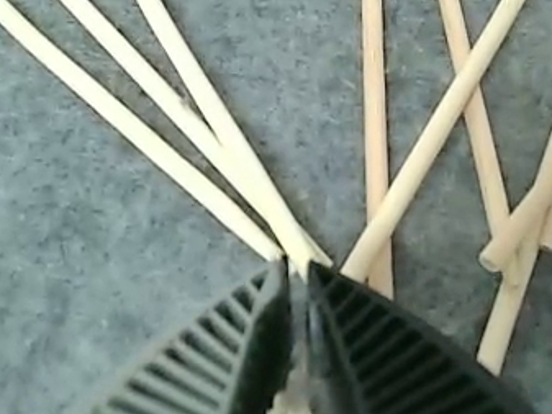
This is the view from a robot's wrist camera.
camera range to the spot at pixel (331, 326)	11.2 centimetres.
distance from camera to the spot at pixel (97, 28)	20.5 centimetres.
estimated 3D distance, the spot at pixel (212, 274) to the spot at pixel (374, 126)	5.5 centimetres.
the spot at pixel (520, 41) to the spot at pixel (277, 113) straight line	7.2 centimetres.
depth of the spot at pixel (520, 41)	20.0 centimetres.
the spot at pixel (97, 28) / the spot at pixel (480, 405) distance	15.5 centimetres.
